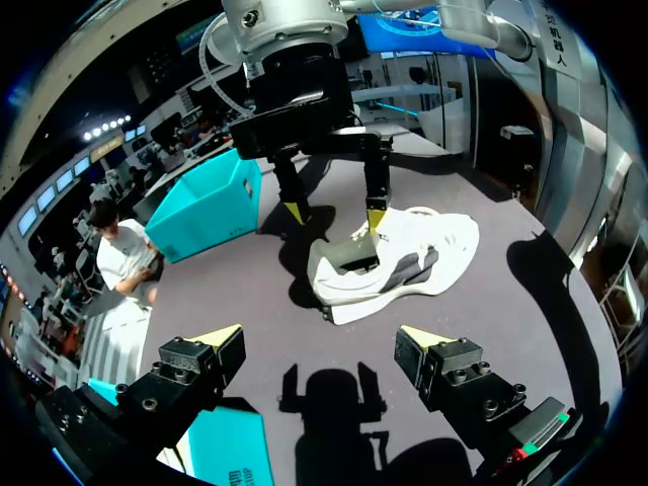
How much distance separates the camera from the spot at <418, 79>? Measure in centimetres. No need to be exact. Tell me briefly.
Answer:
Seen from the camera, the spot at <418, 79> lies at a depth of 254 cm.
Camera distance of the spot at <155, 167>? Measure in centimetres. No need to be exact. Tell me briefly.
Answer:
From the lens, the spot at <155, 167> is about 413 cm away.
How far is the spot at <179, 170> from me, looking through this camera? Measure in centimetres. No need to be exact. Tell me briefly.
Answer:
The range from the camera to the spot at <179, 170> is 185 cm.
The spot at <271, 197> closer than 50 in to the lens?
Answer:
Yes.
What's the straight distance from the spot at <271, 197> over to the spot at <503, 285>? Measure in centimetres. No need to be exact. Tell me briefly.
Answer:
Between the spot at <271, 197> and the spot at <503, 285>, the distance is 61 cm.
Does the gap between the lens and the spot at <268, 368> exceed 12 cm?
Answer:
Yes.
